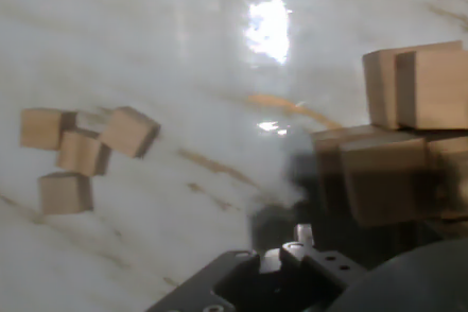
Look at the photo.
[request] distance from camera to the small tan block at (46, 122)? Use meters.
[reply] 0.367 m.
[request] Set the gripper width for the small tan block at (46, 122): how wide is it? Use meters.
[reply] 0.034 m.
